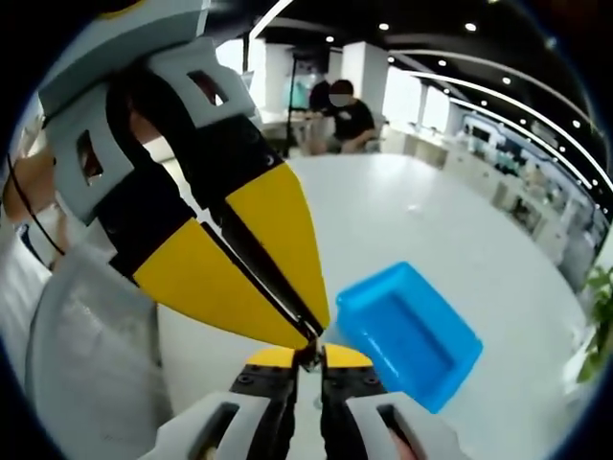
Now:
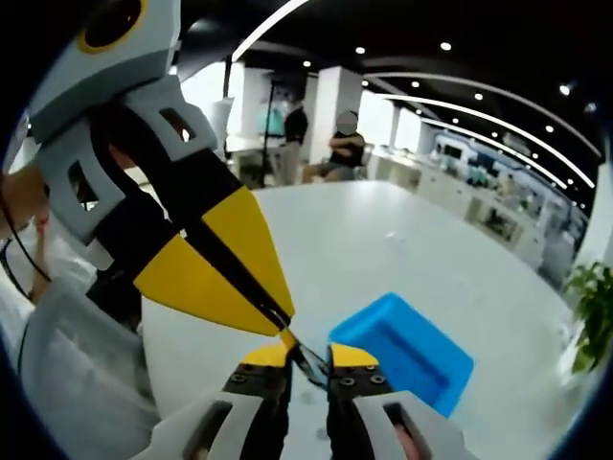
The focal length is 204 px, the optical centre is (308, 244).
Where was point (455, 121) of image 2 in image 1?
[484, 103]
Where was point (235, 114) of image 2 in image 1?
[256, 88]
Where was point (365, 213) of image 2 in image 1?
[387, 185]
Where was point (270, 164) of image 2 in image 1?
[295, 137]
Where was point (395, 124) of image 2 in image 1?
[423, 102]
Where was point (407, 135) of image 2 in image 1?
[435, 114]
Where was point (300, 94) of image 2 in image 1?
[323, 68]
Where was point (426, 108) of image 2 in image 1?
[454, 88]
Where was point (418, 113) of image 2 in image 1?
[446, 92]
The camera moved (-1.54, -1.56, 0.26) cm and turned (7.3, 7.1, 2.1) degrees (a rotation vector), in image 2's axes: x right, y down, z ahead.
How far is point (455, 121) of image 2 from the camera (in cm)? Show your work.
In image 1: (484, 103)
Lens distortion: too large to triangulate
Estimated depth ≈ 345.1 cm
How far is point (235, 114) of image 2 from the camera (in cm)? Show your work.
In image 1: (256, 88)
Lens distortion: too large to triangulate
Estimated depth ≈ 284.0 cm
